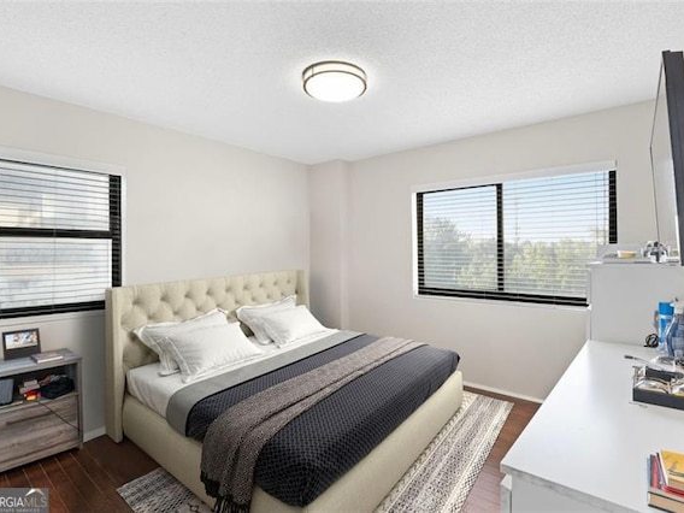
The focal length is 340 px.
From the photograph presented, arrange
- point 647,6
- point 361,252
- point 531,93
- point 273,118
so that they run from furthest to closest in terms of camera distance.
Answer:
point 361,252
point 273,118
point 531,93
point 647,6

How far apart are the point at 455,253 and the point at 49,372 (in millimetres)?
3523

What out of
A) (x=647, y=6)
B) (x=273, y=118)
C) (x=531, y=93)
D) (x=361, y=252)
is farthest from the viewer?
(x=361, y=252)

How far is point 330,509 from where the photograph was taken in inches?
59.9

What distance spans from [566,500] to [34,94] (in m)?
3.54

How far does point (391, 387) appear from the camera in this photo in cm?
214

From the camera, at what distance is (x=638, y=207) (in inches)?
97.6

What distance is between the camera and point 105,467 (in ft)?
7.48

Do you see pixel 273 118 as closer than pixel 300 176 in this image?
Yes

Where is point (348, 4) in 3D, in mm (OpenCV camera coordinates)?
(33, -1128, 1513)

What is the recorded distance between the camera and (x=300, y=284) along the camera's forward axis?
4.05 m

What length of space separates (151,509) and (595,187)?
3.79 meters

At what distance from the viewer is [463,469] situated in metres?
2.13

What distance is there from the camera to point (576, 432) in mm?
991

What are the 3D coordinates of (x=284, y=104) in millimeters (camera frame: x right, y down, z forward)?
(-421, -1141, 2559)

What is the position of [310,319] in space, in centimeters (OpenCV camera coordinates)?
(-32, 65, 348)

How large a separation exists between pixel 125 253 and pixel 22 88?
1.24 metres

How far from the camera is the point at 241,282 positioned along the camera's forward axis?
3.50 meters

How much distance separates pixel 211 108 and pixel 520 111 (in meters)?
2.42

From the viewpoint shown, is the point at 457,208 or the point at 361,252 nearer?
the point at 457,208

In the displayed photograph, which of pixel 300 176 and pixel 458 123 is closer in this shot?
pixel 458 123

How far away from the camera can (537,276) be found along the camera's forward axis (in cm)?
301

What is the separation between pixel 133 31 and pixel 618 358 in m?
2.93
